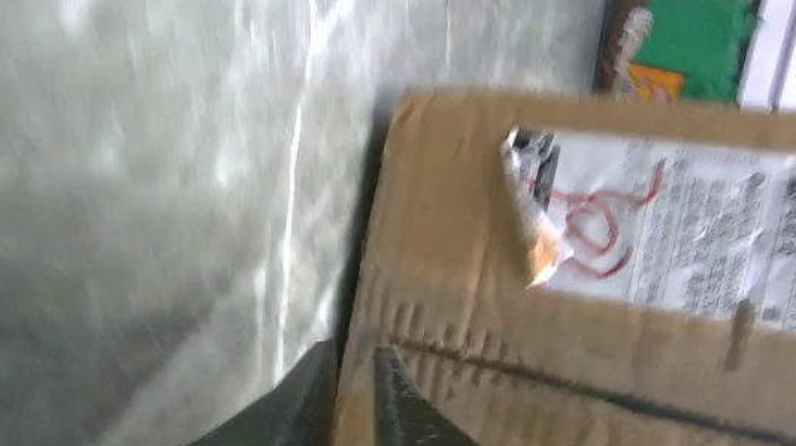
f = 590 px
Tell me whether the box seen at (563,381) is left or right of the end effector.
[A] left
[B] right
B
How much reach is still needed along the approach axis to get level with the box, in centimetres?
0.8 centimeters
